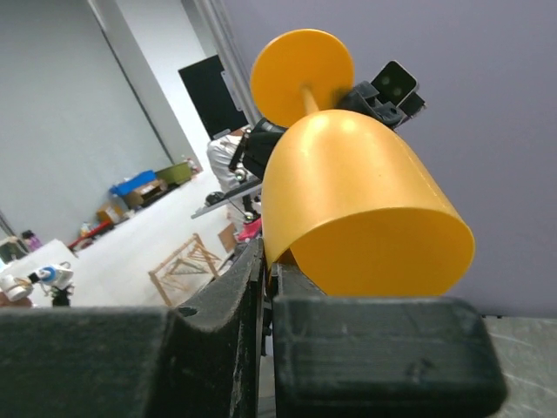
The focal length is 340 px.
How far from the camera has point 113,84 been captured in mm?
3134

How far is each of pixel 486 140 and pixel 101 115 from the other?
3.167m

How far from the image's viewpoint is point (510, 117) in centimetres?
55.3

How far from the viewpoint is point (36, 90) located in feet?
8.434

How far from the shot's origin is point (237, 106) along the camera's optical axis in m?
0.957

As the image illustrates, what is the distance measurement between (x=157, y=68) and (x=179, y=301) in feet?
6.985

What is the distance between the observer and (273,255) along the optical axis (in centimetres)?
12.0

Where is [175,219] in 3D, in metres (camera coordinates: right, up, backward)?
(-0.980, -0.111, -3.054)

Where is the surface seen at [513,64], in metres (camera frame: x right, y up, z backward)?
(0.350, 0.218, -0.517)

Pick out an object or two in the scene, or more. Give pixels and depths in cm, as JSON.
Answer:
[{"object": "bowl", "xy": [357, 200], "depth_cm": 11.0}]

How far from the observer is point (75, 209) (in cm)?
265.4

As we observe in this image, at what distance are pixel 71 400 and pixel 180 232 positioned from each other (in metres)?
3.181

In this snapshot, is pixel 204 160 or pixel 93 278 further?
pixel 204 160

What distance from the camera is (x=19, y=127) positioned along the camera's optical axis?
2.434m

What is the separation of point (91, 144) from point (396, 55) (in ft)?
9.587

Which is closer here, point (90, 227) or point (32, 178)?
point (32, 178)

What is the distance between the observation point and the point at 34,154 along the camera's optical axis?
2486 mm

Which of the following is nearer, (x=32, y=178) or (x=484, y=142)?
(x=484, y=142)
